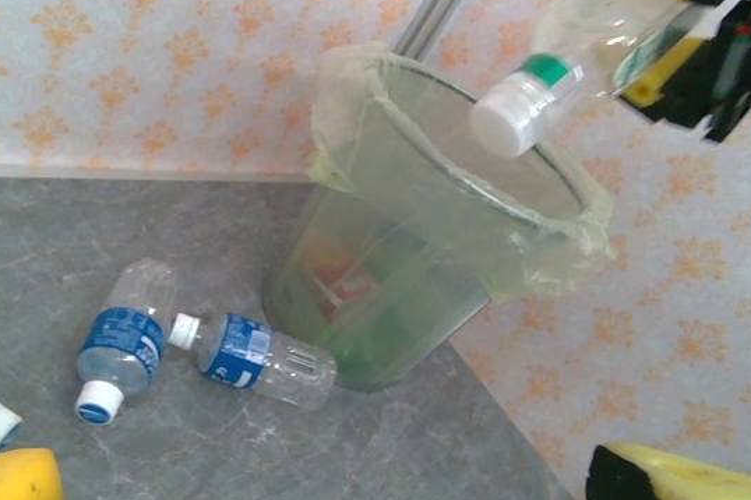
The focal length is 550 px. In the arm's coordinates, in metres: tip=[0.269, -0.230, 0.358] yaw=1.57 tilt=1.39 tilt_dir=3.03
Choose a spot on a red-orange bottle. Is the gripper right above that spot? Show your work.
Red-orange bottle: pixel (339, 281)
Going straight down, the gripper lands: below the image
Gap right in the image ~ 0.142 m
Gap up in the image ~ 0.366 m
Image right, in the arm's axes = (cos(yaw), sin(yaw)) = (cos(1.57), sin(1.57)) = (0.001, 1.000)
Image up, in the arm's axes = (-sin(yaw), cos(yaw)) = (-1.000, 0.001)
Move = gap right * image right + gap up * image up = 0.142 * (0.001, 1.000) + 0.366 * (-1.000, 0.001) = (-0.366, 0.142) m
Target = tip + move = (0.269, -0.230) + (-0.366, 0.142) = (-0.097, -0.088) m
Length of the move = sqrt((-0.366)**2 + 0.142**2) = 0.393 m
Lined up (within 0.02 m)? 0.393 >= 0.02, so no
